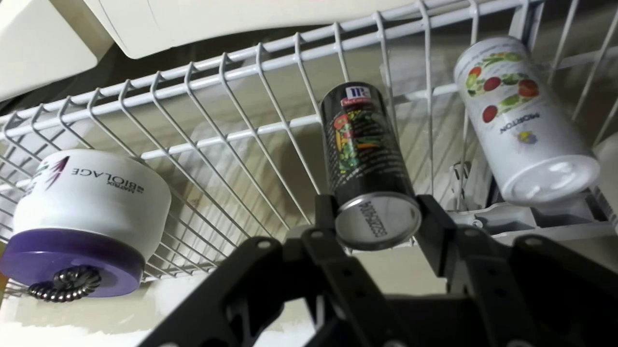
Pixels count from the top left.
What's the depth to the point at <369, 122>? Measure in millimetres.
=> around 179 millimetres
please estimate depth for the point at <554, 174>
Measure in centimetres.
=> around 15.5 centimetres
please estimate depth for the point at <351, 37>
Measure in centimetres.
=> around 21.5 centimetres
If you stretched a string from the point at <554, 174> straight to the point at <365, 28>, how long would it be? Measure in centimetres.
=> around 13.0 centimetres
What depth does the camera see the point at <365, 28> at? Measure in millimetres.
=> around 214 millimetres
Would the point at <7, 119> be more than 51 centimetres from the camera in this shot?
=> no
